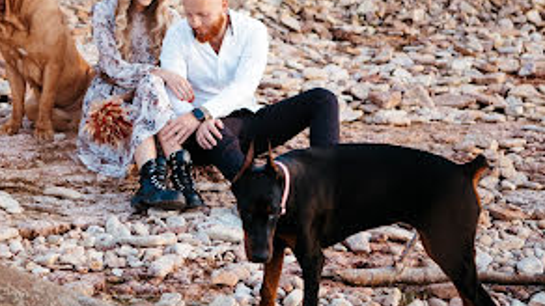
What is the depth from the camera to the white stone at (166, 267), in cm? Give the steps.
Edges: (150, 274), (180, 255)
Physical size across the view ≈ 17.7 cm
Size in the image = √((180 - 150)² + (274 - 255)²) = 36 px
Focal length ≈ 780 px
Distance from the camera = focal length × physical size / size in the image = 780 × 17.7 / 36 = 383.5 cm
